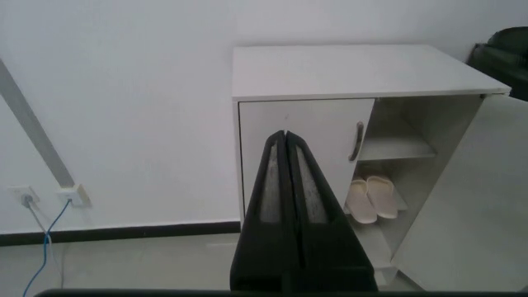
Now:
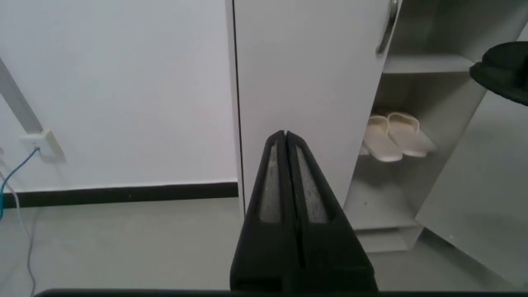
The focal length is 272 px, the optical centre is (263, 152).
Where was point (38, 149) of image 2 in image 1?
[70, 200]
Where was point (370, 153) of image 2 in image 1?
[350, 213]
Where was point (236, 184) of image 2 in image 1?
[238, 223]
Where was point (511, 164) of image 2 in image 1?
[459, 233]
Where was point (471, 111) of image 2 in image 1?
[430, 188]
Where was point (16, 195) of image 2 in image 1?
[49, 234]
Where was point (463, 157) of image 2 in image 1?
[425, 222]
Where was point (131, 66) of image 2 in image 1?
[152, 137]
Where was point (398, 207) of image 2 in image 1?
[377, 249]
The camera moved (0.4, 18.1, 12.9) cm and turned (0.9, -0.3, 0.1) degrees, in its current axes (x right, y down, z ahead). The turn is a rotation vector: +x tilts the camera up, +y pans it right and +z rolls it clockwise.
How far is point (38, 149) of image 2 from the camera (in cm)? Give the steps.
In image 1: (70, 200)
Lens distortion: small
With the camera's turn undone = (70, 200) rotated by (-0.9, 0.3, -0.1) degrees = (72, 205)
Disparity in y = 205 - 149 = 56 px
Pixels from centre = 205 - 152 = 53 px
Depth = (focal length × move down - pixels from centre × move ahead) / disparity = (272 × 18.1 - 53 × 12.9) / 56 = (4923.2 - 683.7) / 56 = 4239.5 / 56 = 75.7 cm
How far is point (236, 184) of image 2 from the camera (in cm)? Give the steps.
In image 1: (238, 223)
Lens distortion: small
With the camera's turn undone = (238, 223) rotated by (-0.9, 0.3, -0.1) degrees = (239, 228)
Disparity in y = 228 - 184 = 44 px
Pixels from centre = 228 - 152 = 76 px
Depth = (focal length × move down - pixels from centre × move ahead) / disparity = (272 × 18.1 - 76 × 12.9) / 44 = (4923.2 - 980.4) / 44 = 3942.8 / 44 = 89.6 cm
